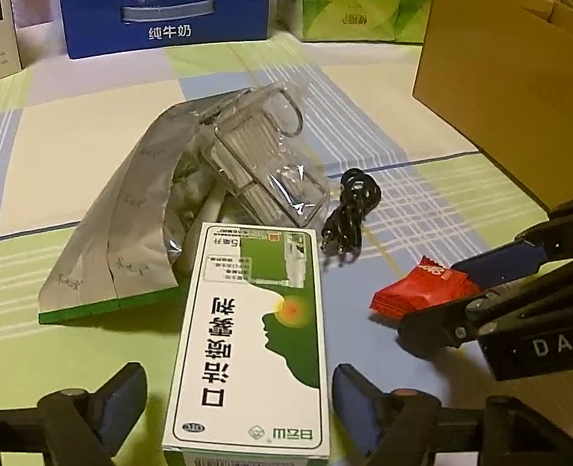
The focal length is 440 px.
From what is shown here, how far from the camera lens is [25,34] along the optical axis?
47.9 centimetres

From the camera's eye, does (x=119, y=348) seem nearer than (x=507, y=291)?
No

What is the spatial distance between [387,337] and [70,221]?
0.19m

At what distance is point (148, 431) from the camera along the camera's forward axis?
0.16 m

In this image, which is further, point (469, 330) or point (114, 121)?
point (114, 121)

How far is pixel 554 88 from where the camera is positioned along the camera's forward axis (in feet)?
0.88

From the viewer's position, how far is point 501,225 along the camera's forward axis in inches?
11.26

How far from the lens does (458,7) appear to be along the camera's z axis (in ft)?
1.06

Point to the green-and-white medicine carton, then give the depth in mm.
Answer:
(253, 336), 164 mm

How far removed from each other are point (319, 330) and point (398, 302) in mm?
51

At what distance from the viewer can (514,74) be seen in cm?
29.6

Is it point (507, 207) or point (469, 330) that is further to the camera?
point (507, 207)

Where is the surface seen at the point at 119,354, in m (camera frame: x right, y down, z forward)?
(-0.075, 0.054, 0.184)

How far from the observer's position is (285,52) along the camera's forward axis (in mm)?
461

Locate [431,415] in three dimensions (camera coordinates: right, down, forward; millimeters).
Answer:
(33, 39, 89)

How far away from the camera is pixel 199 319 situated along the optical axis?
0.546ft

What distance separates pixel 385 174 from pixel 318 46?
253mm

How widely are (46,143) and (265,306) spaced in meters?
0.23
